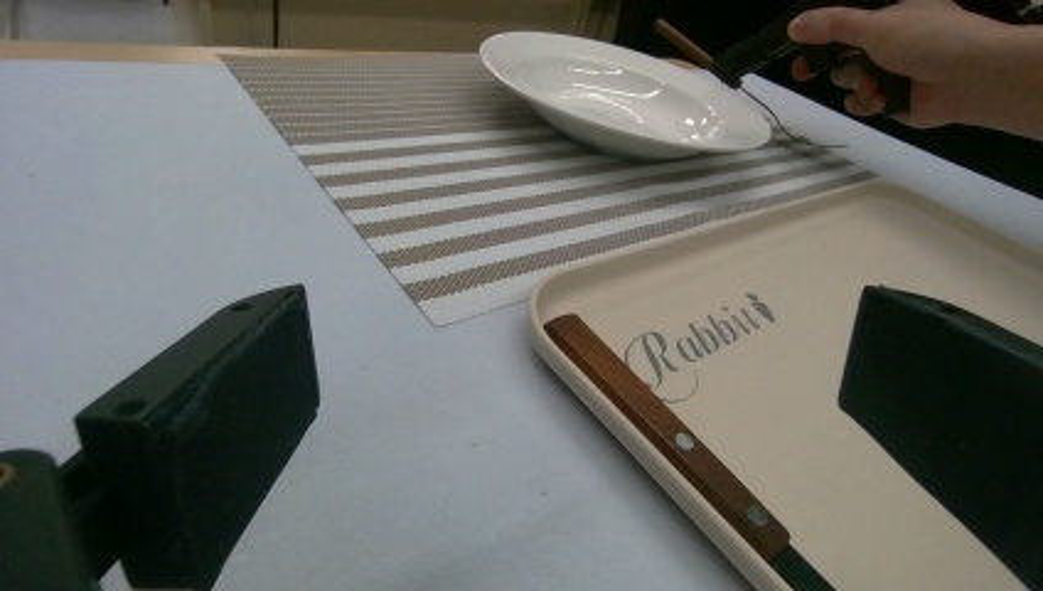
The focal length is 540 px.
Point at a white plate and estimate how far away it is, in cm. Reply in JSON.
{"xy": [638, 107], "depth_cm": 44.1}
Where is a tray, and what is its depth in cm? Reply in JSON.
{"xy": [719, 306], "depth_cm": 24.5}
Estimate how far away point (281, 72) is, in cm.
35.6
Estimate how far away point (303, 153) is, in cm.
27.7
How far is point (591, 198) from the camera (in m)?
0.31
